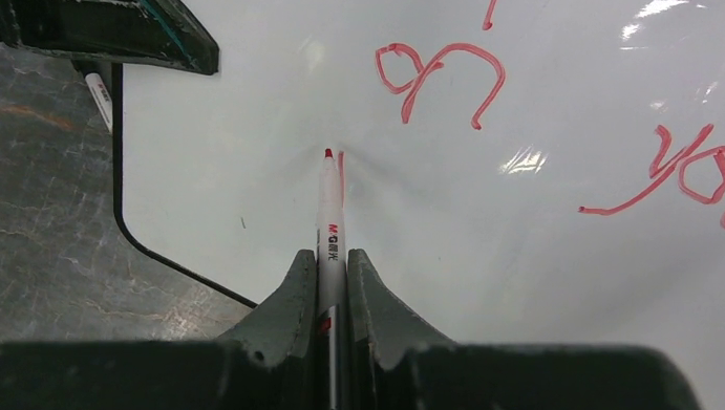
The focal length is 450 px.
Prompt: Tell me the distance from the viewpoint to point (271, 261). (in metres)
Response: roughly 0.247 metres

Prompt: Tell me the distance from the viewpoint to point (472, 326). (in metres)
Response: roughly 0.228 metres

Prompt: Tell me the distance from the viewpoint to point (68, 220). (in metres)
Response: roughly 0.301 metres

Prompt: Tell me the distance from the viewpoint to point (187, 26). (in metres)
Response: roughly 0.182 metres

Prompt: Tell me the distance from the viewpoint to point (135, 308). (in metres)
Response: roughly 0.292 metres

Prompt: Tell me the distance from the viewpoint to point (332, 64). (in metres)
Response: roughly 0.179 metres

